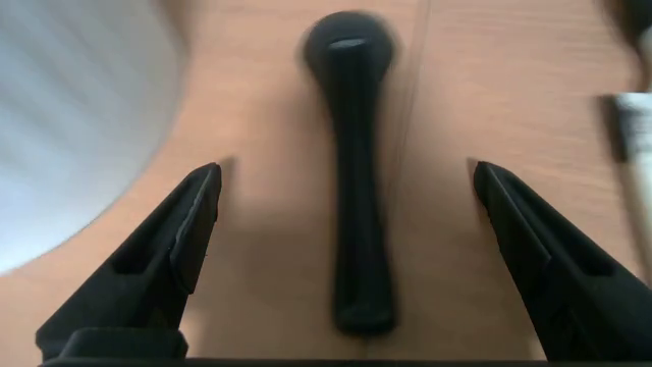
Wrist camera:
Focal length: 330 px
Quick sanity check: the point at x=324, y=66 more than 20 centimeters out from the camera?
no

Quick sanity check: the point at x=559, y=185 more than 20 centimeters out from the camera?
no

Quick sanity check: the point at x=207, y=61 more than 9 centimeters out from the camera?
yes

